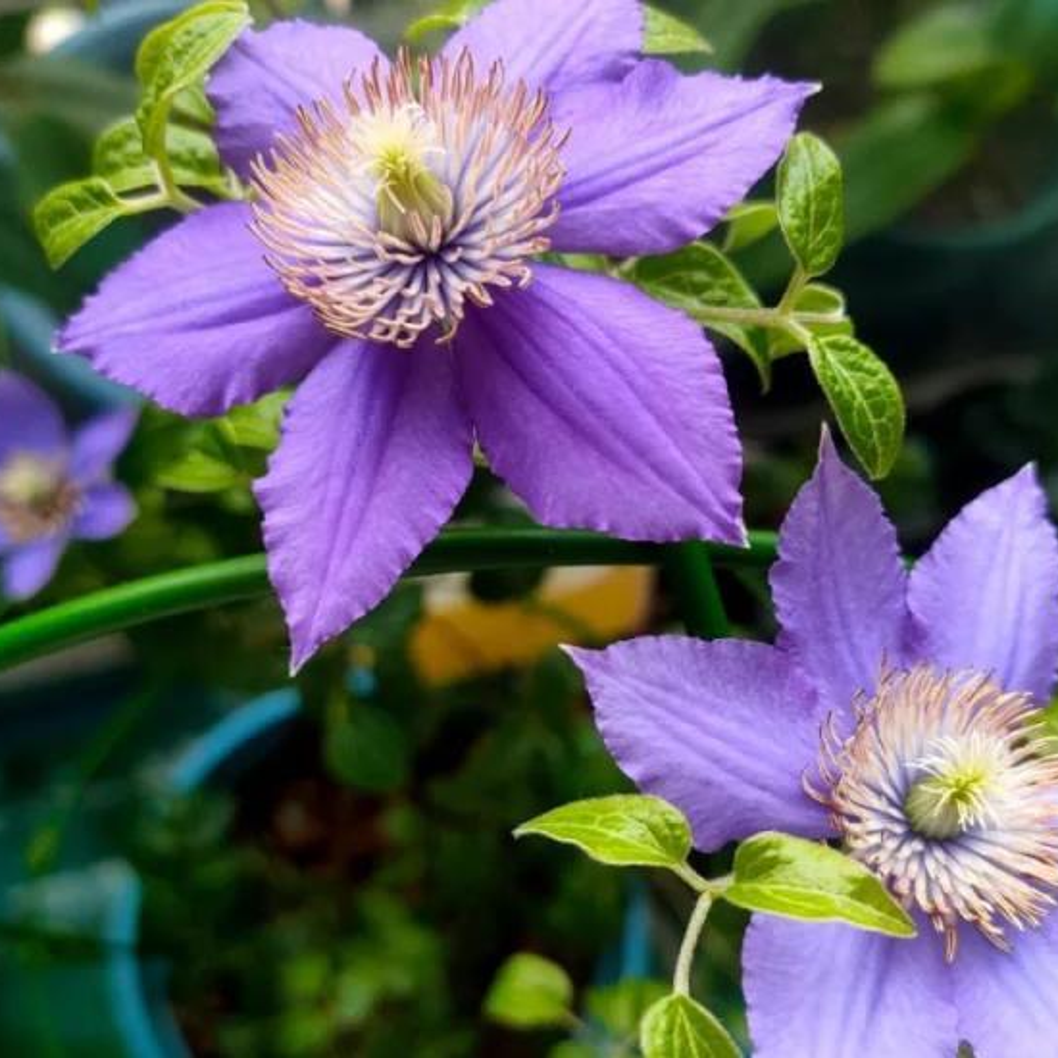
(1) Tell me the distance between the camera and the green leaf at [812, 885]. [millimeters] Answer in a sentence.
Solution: The distance between the lens and the green leaf at [812, 885] is 327mm.
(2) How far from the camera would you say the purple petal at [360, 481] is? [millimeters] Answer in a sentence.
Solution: The purple petal at [360, 481] has a depth from the camera of 337mm.
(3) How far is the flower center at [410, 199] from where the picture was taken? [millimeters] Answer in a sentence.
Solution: The camera's distance to the flower center at [410, 199] comes out to 340mm.
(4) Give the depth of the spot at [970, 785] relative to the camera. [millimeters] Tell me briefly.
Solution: The spot at [970, 785] is at a depth of 346mm.
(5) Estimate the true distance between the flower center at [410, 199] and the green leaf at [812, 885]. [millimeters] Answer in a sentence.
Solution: The flower center at [410, 199] and the green leaf at [812, 885] are 115mm apart.
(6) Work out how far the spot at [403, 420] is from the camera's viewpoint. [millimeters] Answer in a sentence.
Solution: Seen from the camera, the spot at [403, 420] lies at a depth of 342mm.
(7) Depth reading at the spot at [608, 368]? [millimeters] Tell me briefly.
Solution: The spot at [608, 368] lies at roughly 340mm from the camera.
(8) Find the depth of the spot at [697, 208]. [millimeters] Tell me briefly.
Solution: The spot at [697, 208] is at a depth of 342mm.
